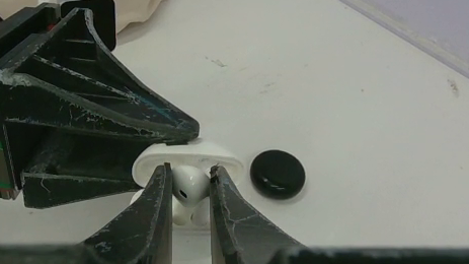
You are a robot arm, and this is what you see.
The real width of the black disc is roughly 4.8 centimetres.
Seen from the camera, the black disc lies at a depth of 34.2 centimetres.
